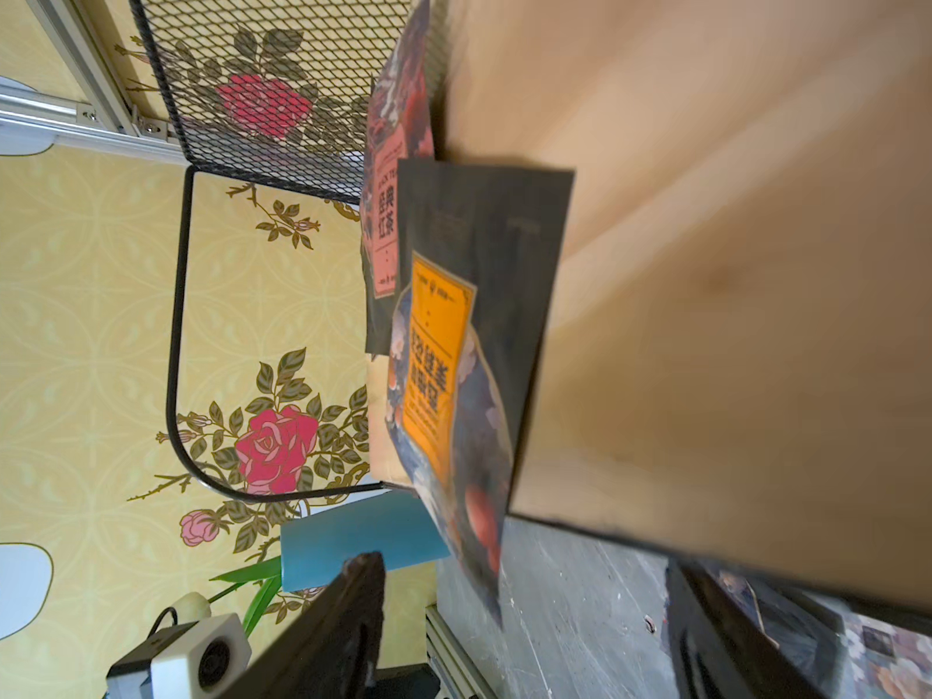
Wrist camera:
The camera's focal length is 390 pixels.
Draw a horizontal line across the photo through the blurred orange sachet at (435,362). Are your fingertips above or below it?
below

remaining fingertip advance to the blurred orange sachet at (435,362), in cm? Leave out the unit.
2.0

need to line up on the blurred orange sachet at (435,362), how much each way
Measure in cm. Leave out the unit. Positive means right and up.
-2.0, +4.4

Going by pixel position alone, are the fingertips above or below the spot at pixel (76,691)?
above

